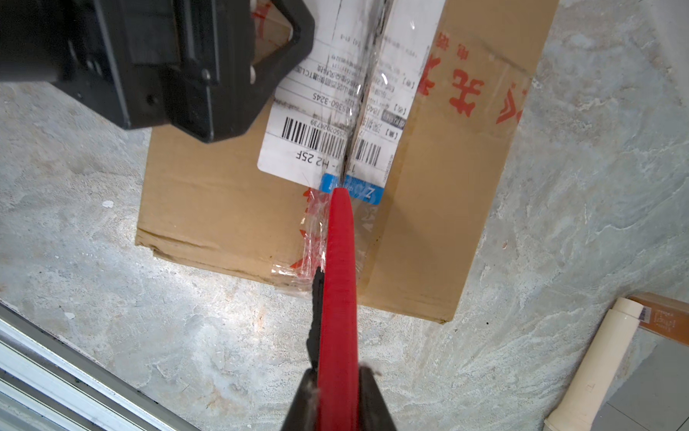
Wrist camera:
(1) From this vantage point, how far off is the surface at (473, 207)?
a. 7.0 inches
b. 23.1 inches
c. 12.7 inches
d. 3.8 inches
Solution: a
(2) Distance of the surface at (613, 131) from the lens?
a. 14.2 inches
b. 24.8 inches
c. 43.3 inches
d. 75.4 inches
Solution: a
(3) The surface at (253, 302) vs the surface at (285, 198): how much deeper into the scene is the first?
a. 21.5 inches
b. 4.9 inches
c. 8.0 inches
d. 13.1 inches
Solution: b
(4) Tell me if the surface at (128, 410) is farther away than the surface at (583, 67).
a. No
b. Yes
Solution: a
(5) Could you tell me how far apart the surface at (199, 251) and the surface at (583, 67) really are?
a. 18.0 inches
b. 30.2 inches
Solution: a
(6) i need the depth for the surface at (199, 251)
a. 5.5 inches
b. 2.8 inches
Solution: a
